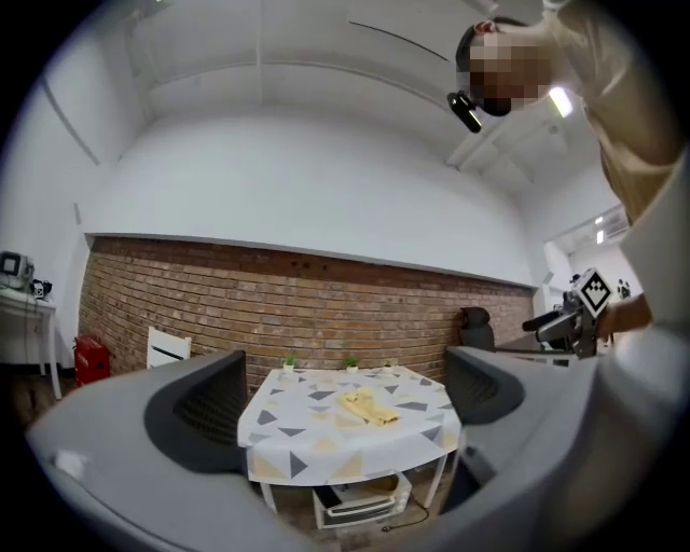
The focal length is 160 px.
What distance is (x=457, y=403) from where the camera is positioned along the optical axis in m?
0.078

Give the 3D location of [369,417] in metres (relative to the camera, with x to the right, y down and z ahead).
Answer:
(0.068, 0.447, 0.400)

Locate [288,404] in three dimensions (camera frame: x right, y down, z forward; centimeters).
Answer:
(-20.1, 44.9, 44.5)

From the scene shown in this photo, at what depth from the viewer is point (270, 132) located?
3.365 ft

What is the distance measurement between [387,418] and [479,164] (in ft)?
9.091

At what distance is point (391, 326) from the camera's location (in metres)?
1.011

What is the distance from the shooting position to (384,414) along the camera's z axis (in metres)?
0.411

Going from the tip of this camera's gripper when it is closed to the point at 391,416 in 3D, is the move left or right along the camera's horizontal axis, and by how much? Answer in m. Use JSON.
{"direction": "right", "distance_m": 0.131}

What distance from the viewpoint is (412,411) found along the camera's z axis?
1.378 ft

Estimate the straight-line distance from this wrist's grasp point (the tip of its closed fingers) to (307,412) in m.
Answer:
0.514

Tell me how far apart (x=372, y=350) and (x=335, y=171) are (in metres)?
1.246

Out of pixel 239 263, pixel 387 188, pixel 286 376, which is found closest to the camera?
pixel 286 376

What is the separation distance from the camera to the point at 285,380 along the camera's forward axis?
655mm

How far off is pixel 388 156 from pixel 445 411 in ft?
5.664

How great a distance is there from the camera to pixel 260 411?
373 millimetres

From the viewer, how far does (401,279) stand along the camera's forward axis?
3.659 feet

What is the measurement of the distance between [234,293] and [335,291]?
61.6 centimetres

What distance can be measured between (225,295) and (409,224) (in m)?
1.282

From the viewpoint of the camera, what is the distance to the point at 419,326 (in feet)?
3.472

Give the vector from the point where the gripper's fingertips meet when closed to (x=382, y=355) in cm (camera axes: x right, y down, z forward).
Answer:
(21.3, 46.4, 83.8)

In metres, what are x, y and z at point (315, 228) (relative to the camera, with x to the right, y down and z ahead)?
(-0.185, -0.265, 0.907)

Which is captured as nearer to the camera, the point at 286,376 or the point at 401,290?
the point at 286,376

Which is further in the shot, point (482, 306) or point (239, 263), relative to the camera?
point (482, 306)

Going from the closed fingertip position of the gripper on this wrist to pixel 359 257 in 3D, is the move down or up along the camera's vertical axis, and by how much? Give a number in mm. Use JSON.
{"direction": "up", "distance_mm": 151}

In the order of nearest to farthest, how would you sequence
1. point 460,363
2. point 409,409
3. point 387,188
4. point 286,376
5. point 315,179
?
1. point 460,363
2. point 409,409
3. point 286,376
4. point 315,179
5. point 387,188

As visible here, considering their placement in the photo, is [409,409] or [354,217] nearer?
[409,409]

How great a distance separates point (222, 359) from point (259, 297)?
3.013 feet
